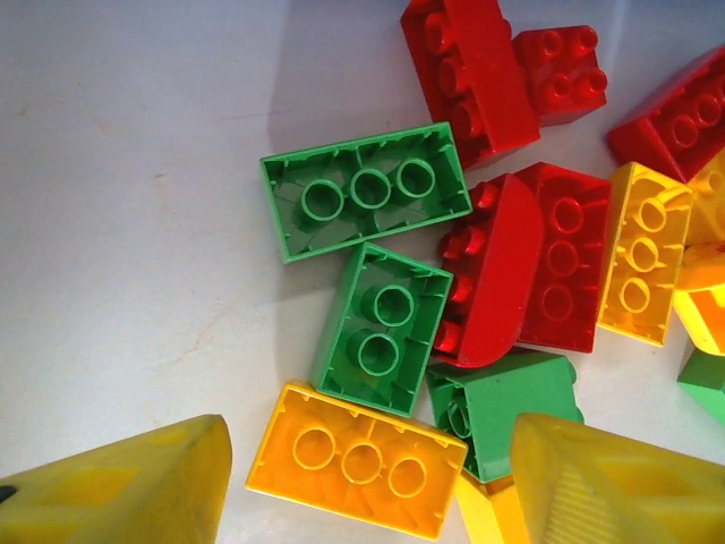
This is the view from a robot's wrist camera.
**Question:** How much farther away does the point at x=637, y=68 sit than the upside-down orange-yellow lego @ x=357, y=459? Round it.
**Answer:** Roughly 0.06 metres farther from the camera.

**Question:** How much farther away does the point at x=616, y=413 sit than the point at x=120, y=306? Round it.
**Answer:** Roughly 0.05 metres farther from the camera.

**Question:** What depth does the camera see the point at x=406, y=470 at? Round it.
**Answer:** I'd say 0.14 metres.

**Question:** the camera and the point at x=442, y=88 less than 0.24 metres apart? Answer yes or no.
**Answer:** yes

